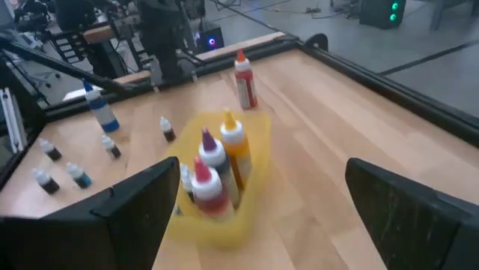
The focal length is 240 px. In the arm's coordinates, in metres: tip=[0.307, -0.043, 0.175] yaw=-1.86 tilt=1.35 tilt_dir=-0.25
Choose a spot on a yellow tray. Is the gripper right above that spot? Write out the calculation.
Yellow tray: pixel (225, 235)
Going straight down, the gripper lands: below the picture
Gap right in the picture ≈ -0.055 m
Gap up in the picture ≈ 0.079 m
Picture right, in the arm's axes = (cos(yaw), sin(yaw)) = (cos(-1.86), sin(-1.86)) = (-0.285, -0.958)
Picture up, in the arm's axes = (-sin(yaw), cos(yaw)) = (0.958, -0.285)
Move = gap right × picture right + gap up × picture up = -0.055 × (-0.285, -0.958) + 0.079 × (0.958, -0.285) = (0.091, 0.030) m
Target = tip + move = (0.307, -0.043) + (0.091, 0.030) = (0.398, -0.013) m
Length of the move = √(0.091² + 0.030²) = 0.096 m
Lined up (within 0.02 m)? 0.096 ≥ 0.02, so no
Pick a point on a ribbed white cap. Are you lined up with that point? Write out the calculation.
Ribbed white cap: pixel (232, 136)
Going straight down, the gripper lands: below the picture
Gap right in the picture ≈ -0.034 m
Gap up in the picture ≈ 0.155 m
Picture right, in the arm's axes = (cos(yaw), sin(yaw)) = (cos(-1.86), sin(-1.86)) = (-0.285, -0.958)
Picture up, in the arm's axes = (-sin(yaw), cos(yaw)) = (0.958, -0.285)
Move = gap right × picture right + gap up × picture up = -0.034 × (-0.285, -0.958) + 0.155 × (0.958, -0.285) = (0.158, -0.012) m
Target = tip + move = (0.307, -0.043) + (0.158, -0.012) = (0.465, -0.055) m
Length of the move = √(0.158² + (-0.012)²) = 0.158 m
Lined up (within 0.02 m)? 0.158 ≥ 0.02, so no
